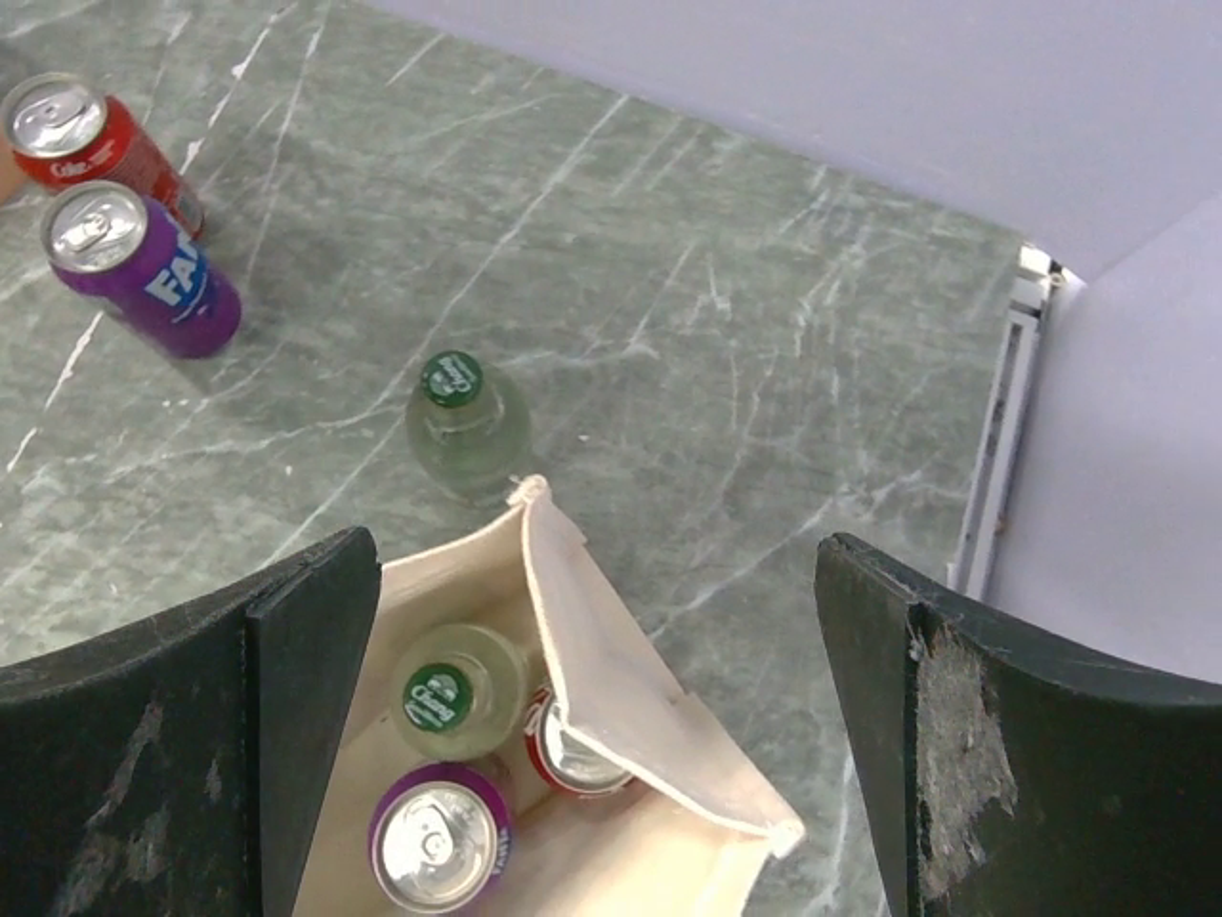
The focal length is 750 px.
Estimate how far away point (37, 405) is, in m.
0.480
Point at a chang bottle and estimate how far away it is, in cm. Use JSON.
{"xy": [468, 415], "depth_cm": 34.5}
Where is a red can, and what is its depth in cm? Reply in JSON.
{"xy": [73, 134], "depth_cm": 40.6}
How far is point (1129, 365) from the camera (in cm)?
48.7
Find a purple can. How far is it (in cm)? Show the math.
Position in the image: (111, 243)
Edge pixels: (112, 312), (174, 222)
Size in the image = sqrt((174 - 112)**2 + (312 - 222)**2) = 109 px
Physical size ~ 6.0 cm
Depth = focal length * physical size / size in the image = 750 * 6.0 / 109 = 41.3 cm
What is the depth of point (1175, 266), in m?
0.477
